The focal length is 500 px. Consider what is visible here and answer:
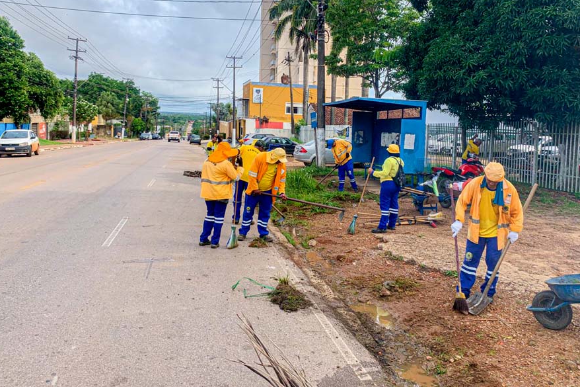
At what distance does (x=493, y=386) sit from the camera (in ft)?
13.2

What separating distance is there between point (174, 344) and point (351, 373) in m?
1.60

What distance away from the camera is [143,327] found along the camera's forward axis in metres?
4.88

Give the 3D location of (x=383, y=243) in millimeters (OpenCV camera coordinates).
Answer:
(1683, 892, 9018)

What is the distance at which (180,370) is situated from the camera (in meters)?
4.04

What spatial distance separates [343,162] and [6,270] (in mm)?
9837

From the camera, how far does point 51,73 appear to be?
43854 mm

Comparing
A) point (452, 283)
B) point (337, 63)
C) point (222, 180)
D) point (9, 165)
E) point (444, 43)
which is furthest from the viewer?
point (337, 63)

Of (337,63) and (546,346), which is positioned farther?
(337,63)

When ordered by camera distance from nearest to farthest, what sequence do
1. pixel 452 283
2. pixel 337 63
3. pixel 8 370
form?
1. pixel 8 370
2. pixel 452 283
3. pixel 337 63

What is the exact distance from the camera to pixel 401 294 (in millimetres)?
6348

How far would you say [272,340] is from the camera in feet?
15.5

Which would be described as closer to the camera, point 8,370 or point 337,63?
point 8,370

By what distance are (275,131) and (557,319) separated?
50056mm

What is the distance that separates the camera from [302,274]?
7.16m

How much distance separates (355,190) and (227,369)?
1138cm

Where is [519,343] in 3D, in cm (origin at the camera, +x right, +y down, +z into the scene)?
(221, 144, 478)

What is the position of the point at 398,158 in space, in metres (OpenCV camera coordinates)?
(2.10, -0.68, 9.76)

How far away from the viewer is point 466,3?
15.1 meters

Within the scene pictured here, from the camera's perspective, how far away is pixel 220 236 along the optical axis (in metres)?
9.28

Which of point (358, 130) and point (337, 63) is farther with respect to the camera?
point (337, 63)

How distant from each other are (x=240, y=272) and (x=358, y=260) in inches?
81.9

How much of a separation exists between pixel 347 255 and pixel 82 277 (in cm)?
405
